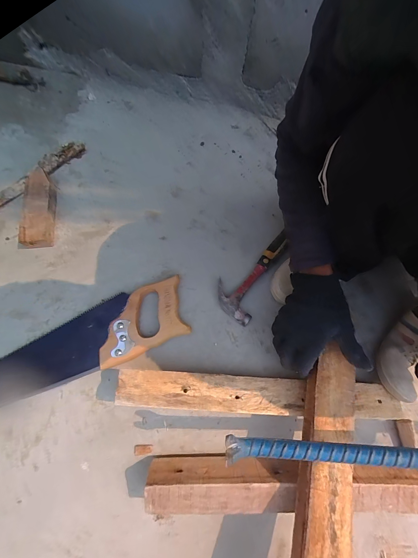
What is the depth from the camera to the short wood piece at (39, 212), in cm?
54.0
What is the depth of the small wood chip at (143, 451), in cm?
40.2
